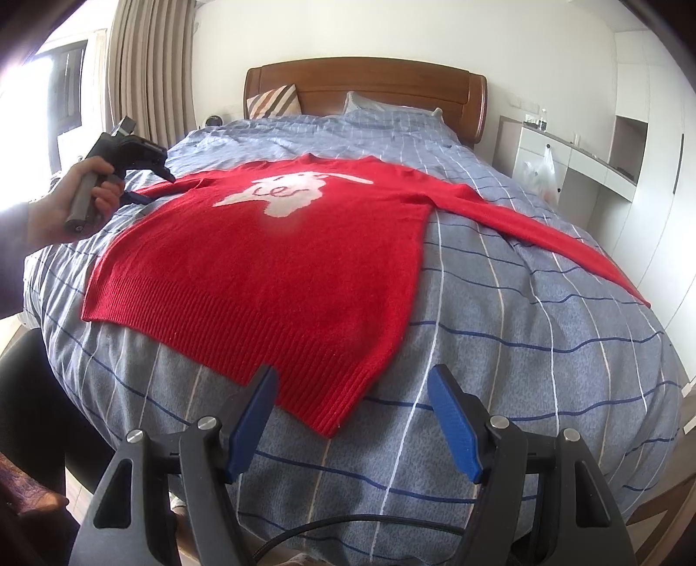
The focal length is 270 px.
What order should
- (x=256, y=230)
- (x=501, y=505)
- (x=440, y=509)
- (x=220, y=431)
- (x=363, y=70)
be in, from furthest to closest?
(x=363, y=70) > (x=256, y=230) > (x=440, y=509) > (x=220, y=431) > (x=501, y=505)

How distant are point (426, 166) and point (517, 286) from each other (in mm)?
365

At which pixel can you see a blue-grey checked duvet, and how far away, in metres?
(522, 348), 0.151 metres

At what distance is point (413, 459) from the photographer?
4.66 inches

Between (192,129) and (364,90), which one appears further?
(192,129)

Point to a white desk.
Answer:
(579, 161)

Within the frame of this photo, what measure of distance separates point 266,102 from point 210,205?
1.855 metres

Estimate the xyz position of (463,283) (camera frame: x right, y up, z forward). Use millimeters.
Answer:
(81, 11, 182)

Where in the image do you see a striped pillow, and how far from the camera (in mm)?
[274,102], 1487 mm

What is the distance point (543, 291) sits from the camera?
7.58 inches

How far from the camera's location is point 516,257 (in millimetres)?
225

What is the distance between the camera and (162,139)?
5.222ft

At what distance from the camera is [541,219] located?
12.19 inches

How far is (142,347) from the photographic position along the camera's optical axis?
154 millimetres

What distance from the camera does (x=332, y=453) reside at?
0.423ft

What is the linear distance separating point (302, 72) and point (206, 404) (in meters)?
2.148

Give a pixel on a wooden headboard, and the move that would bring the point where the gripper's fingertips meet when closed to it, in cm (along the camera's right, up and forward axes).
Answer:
(366,83), offset (9.6, 150.8, 126.2)

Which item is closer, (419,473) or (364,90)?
(419,473)

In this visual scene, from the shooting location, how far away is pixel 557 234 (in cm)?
26.3

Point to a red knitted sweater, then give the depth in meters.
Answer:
[279, 261], 0.187 meters

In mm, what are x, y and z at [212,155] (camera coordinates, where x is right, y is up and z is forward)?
(-409, 422, 630)

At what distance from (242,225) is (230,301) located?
0.288ft
